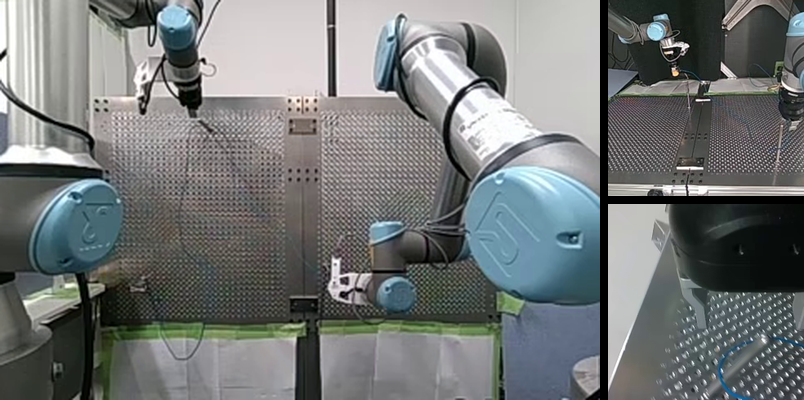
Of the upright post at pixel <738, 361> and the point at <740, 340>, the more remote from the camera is the point at <740, 340>.
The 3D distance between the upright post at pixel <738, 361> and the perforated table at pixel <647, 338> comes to 14.4 cm.
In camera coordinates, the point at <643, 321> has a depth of 33.8 cm.
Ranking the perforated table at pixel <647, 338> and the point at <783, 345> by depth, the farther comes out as the point at <783, 345>.
